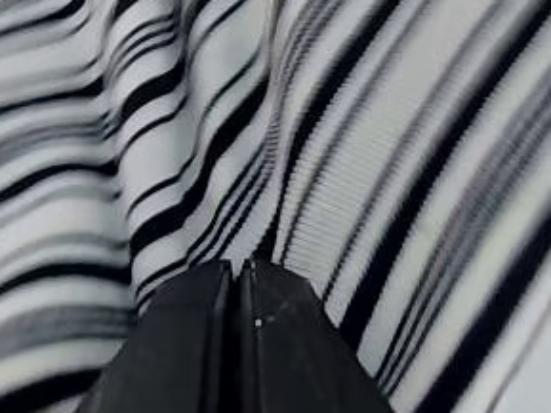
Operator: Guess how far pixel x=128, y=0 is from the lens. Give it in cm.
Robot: 13.2 centimeters.
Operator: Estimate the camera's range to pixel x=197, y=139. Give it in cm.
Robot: 11.2 centimeters.
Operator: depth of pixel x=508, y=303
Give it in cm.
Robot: 8.5 centimeters.
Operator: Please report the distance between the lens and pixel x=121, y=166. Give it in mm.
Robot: 115 millimeters.
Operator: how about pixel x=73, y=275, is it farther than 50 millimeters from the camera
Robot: Yes.
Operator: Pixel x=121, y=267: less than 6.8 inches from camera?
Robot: Yes.
